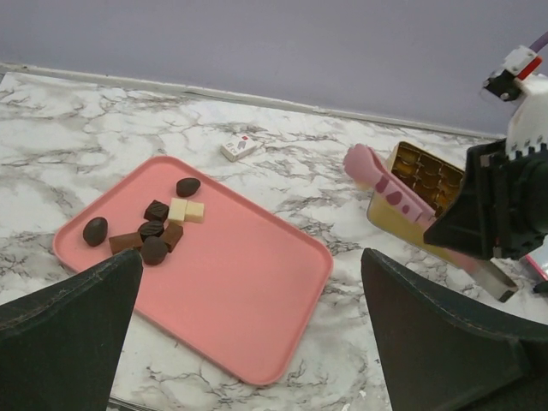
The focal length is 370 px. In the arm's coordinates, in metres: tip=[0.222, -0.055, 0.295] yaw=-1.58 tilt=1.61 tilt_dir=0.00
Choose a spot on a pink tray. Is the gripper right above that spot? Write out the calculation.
Pink tray: at (230, 294)
Going straight down, the gripper lands: below the image
Error right in the image ≈ 0.037 m
Error up in the image ≈ 0.140 m
Image right, in the arm's axes = (cos(yaw), sin(yaw)) = (cos(-1.58), sin(-1.58)) = (-0.009, -1.000)
Image up, in the arm's axes = (-sin(yaw), cos(yaw)) = (1.000, -0.009)
Move = error right * image right + error up * image up = 0.037 * (-0.009, -1.000) + 0.140 * (1.000, -0.009) = (0.140, -0.038) m
Goal = tip + move = (0.222, -0.055) + (0.140, -0.038) = (0.362, -0.093) m
Distance to move = sqrt(0.140^2 + (-0.038)^2) = 0.145 m
Lined up (within 0.02 m)? 0.145 >= 0.02, so no
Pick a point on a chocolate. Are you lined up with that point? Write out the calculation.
Chocolate: at (97, 227)
Going straight down, the gripper lands: below the image
Error right in the image ≈ -0.131 m
Error up in the image ≈ 0.193 m
Image right, in the arm's axes = (cos(yaw), sin(yaw)) = (cos(-1.58), sin(-1.58)) = (-0.009, -1.000)
Image up, in the arm's axes = (-sin(yaw), cos(yaw)) = (1.000, -0.009)
Move = error right * image right + error up * image up = -0.131 * (-0.009, -1.000) + 0.193 * (1.000, -0.009) = (0.194, 0.129) m
Goal = tip + move = (0.222, -0.055) + (0.194, 0.129) = (0.416, 0.074) m
Distance to move = sqrt(0.194^2 + 0.129^2) = 0.233 m
Lined up (within 0.02 m)? 0.233 >= 0.02, so no
